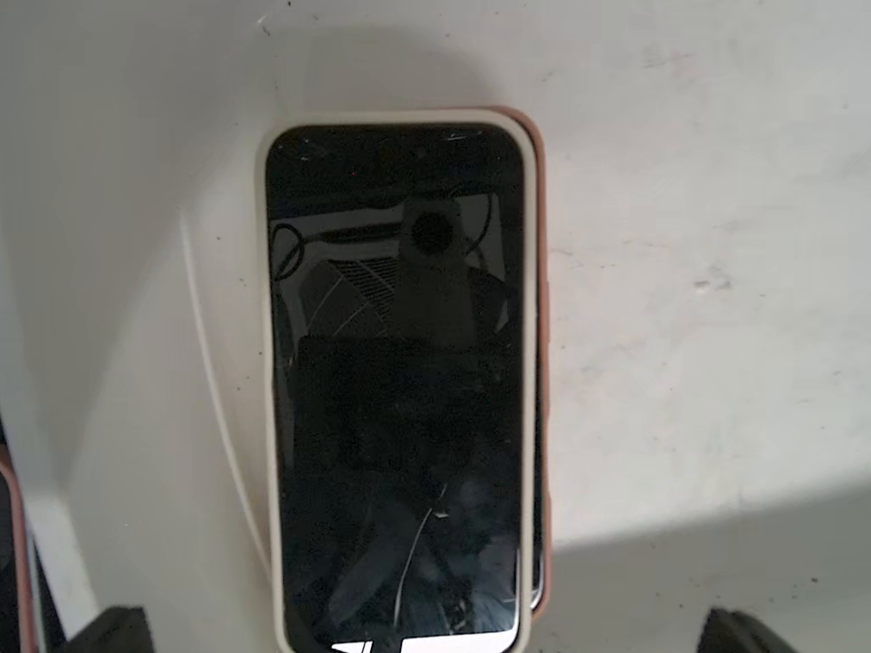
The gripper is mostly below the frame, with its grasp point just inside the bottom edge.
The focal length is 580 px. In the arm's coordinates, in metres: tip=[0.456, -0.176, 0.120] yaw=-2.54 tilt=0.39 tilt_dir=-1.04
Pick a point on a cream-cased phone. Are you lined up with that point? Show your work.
Cream-cased phone: pixel (395, 392)
Spot straight below the gripper: (420, 490)
Gap right in the picture: about -0.008 m
Gap up in the picture: about 0.026 m
Picture right, in the arm's axes = (cos(yaw), sin(yaw)) = (cos(-2.54), sin(-2.54)) = (-0.824, -0.566)
Picture up, in the arm's axes = (-sin(yaw), cos(yaw)) = (0.566, -0.824)
Move = gap right * picture right + gap up * picture up = -0.008 * (-0.824, -0.566) + 0.026 * (0.566, -0.824) = (0.021, -0.017) m
New position = tip + move = (0.456, -0.176) + (0.021, -0.017) = (0.477, -0.193) m
Length of the move = sqrt(0.021^2 + (-0.017)^2) = 0.027 m
Lined up (within 0.02 m)? 0.027 >= 0.02, so no
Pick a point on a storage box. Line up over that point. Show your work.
Storage box: pixel (772, 222)
Spot straight below the gripper: (420, 490)
Gap right in the picture: about 0.117 m
Gap up in the picture: about 0.071 m
Picture right, in the arm's axes = (cos(yaw), sin(yaw)) = (cos(-2.54), sin(-2.54)) = (-0.824, -0.566)
Picture up, in the arm's axes = (-sin(yaw), cos(yaw)) = (0.566, -0.824)
Move = gap right * picture right + gap up * picture up = 0.117 * (-0.824, -0.566) + 0.071 * (0.566, -0.824) = (-0.056, -0.125) m
New position = tip + move = (0.456, -0.176) + (-0.056, -0.125) = (0.400, -0.301) m
Length of the move = sqrt((-0.056)^2 + (-0.125)^2) = 0.137 m
Already lined up (within 0.02 m)? 0.137 >= 0.02, so no
